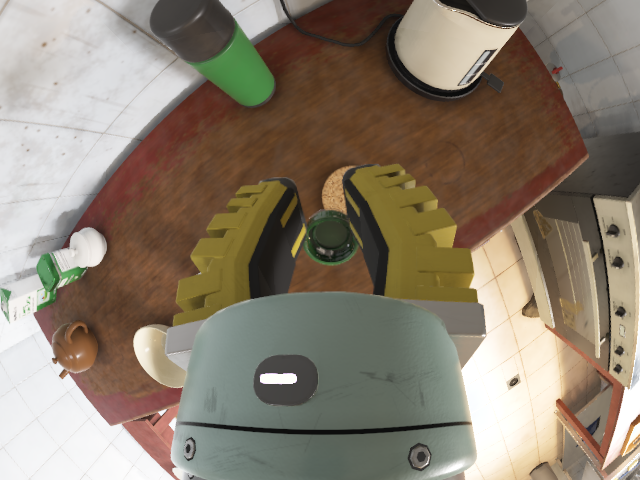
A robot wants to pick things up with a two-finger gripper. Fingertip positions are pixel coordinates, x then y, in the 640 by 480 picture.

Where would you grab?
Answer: [[78, 229], [87, 269]]

